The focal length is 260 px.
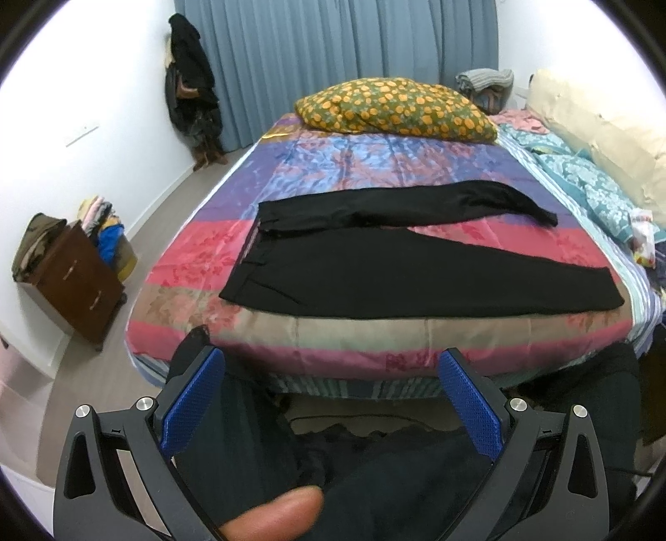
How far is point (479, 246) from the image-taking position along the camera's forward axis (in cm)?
48.1

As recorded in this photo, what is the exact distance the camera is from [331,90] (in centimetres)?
108.4

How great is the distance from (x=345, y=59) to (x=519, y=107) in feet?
5.527

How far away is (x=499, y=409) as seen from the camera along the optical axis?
0.061 meters

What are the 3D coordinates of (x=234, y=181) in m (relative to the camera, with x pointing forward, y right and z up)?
(0.842, -0.343, 0.339)

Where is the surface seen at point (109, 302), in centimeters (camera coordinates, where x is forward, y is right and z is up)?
(99.3, -118.1, -14.7)

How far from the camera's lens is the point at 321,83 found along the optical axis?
6.501 feet

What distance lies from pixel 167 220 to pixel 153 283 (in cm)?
146.6

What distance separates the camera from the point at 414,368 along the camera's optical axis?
1.237 feet

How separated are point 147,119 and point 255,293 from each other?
2.265m

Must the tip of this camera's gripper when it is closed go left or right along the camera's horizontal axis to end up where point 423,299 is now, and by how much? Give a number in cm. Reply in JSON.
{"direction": "right", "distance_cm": 15.4}

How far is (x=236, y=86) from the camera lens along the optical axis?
2.005 metres

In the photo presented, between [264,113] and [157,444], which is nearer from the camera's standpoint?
[157,444]

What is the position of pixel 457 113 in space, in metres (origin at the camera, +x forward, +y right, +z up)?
(0.916, 0.597, 0.754)

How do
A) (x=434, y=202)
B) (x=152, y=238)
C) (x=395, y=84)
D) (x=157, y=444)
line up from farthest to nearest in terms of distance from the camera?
1. (x=152, y=238)
2. (x=395, y=84)
3. (x=434, y=202)
4. (x=157, y=444)

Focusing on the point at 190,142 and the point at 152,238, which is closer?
the point at 152,238

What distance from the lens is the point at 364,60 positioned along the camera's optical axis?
1.785 meters

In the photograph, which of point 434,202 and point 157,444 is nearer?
point 157,444

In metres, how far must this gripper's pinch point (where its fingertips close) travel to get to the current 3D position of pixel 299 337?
0.274

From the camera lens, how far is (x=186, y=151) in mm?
2164

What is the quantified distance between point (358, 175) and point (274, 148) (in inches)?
20.25

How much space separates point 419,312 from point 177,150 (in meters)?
2.667

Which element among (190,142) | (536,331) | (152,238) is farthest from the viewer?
(190,142)

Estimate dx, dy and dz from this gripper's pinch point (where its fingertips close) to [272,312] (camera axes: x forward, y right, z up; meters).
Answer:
(0.292, -0.097, -0.028)

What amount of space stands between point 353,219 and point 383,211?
0.257ft

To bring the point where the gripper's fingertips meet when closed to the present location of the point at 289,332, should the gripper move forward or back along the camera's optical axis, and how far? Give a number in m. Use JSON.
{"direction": "forward", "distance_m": 0.268}

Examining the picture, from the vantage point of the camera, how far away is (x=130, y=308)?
1.082 meters
